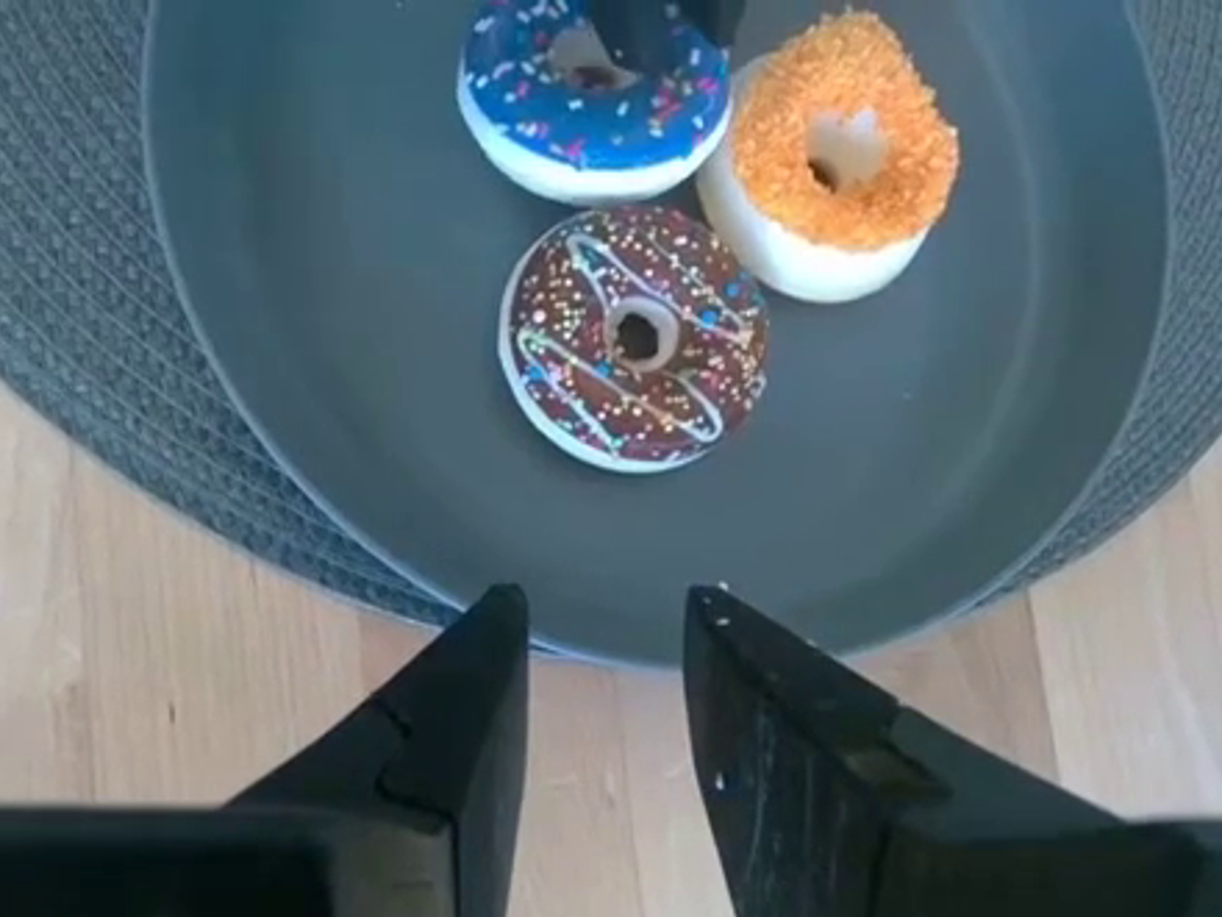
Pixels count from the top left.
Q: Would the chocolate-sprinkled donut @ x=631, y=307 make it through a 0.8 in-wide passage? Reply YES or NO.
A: NO
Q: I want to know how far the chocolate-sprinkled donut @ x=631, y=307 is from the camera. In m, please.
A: 0.165 m
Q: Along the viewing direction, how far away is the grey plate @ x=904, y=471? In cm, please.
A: 18.3 cm
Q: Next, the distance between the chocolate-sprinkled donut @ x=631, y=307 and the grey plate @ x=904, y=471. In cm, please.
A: 6.7 cm
